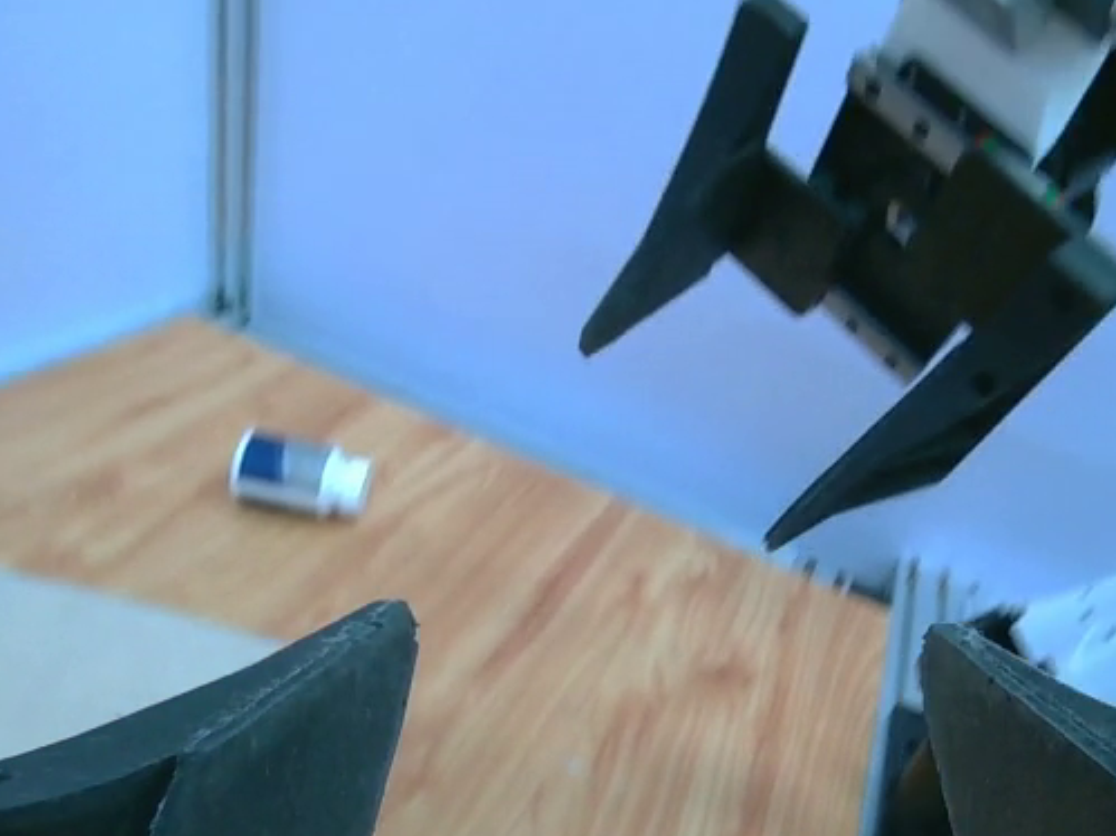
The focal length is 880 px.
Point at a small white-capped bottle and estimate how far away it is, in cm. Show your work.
Pixel: (298, 475)
Edge pixels: (234, 462), (367, 489)
Size in pixels = √((367 - 234)² + (489 - 462)²) = 136 px
Actual size ≈ 9.1 cm
Distance from the camera = focal length × actual size / size in pixels = 880 × 9.1 / 136 = 58.9 cm
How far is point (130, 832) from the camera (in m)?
0.073
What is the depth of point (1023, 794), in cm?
10.4
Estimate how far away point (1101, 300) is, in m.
0.230
